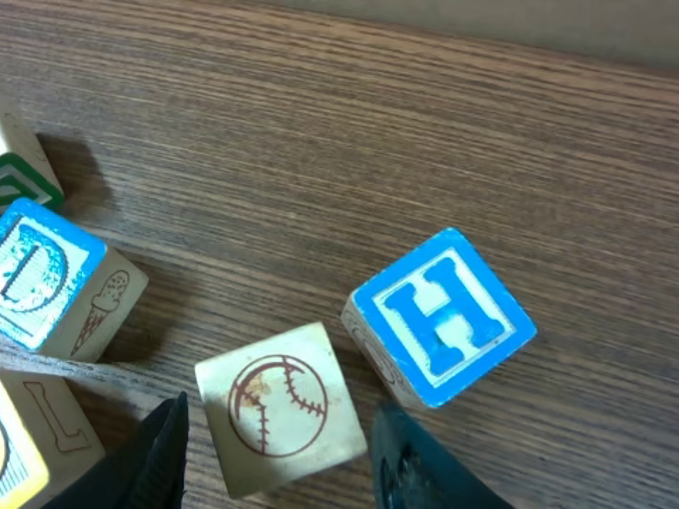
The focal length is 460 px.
Q1. Sliding the blue block at <449, 323> straight sideways out of the frame, which way is the shorter trip, right or left?
A1. right

Q2. If a gripper meant to grasp the rightmost of the blue block at <449, 323> or the cube at <286, 430> in the image slipped onto the other one, which did it end up grasping?
A2. the cube

Q3. If fog creeps into the image from the top edge, which of the blue block at <449, 323> or the cube at <286, 430> is swallowed first?
A3. the blue block

